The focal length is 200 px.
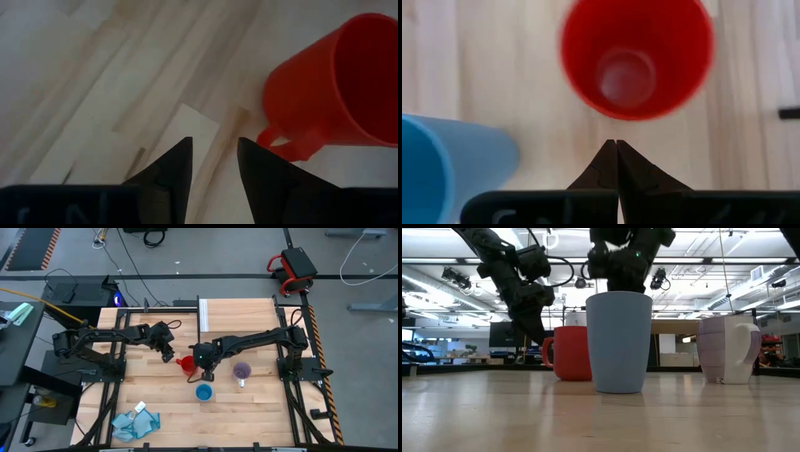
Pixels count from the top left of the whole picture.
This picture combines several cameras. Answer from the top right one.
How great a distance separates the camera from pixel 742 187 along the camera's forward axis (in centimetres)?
18.8

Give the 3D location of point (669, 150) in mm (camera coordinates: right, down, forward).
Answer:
(66, 36, 194)

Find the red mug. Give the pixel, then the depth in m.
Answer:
(637, 56), 0.172 m

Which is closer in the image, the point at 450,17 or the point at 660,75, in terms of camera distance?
the point at 660,75

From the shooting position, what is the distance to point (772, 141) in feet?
0.62

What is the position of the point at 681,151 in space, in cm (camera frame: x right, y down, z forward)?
(7.8, 3.6, 19.3)

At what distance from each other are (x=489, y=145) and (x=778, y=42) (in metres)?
0.28

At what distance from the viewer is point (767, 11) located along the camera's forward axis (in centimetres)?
19.7

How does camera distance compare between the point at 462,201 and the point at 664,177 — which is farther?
the point at 462,201

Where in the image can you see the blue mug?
(439, 168)

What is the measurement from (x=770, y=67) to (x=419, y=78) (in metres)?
0.36

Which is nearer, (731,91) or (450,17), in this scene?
(731,91)

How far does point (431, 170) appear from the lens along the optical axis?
16.3cm

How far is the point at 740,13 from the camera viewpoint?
0.649 feet

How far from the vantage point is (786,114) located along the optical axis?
187 millimetres

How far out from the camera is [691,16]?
112mm

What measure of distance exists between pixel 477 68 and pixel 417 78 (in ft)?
0.22

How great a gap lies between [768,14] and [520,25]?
249mm

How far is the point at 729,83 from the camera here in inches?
7.66
